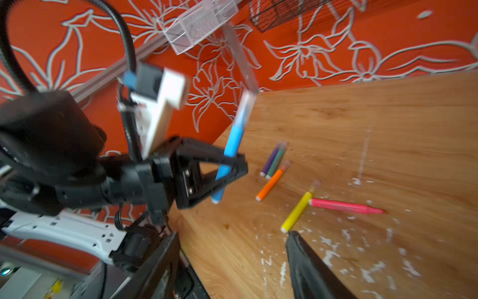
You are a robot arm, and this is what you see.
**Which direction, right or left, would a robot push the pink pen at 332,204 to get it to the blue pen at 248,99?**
left

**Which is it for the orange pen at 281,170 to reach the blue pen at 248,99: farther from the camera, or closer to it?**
closer

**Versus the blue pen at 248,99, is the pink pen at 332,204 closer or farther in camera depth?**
farther

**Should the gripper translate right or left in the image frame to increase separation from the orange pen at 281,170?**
left

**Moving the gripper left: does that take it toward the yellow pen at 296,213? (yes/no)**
No.

